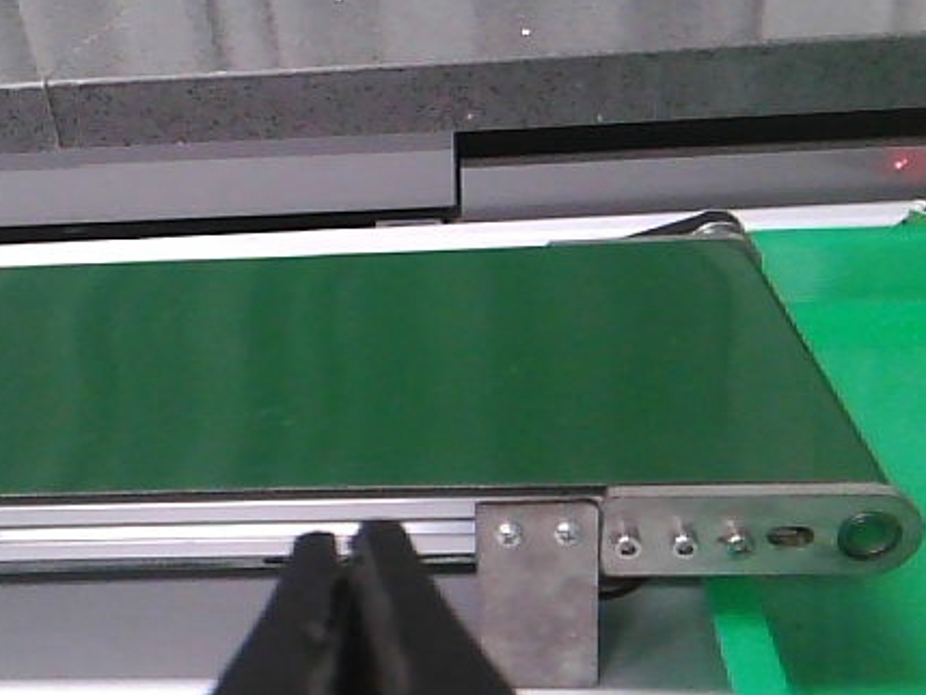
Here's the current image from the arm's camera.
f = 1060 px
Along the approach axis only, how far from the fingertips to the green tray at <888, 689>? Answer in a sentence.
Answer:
To be level with the green tray at <888, 689>, the gripper must still advance 15.3 cm.
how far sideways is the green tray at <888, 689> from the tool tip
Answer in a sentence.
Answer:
The horizontal offset in the image from the tool tip to the green tray at <888, 689> is 15.2 cm to the right.
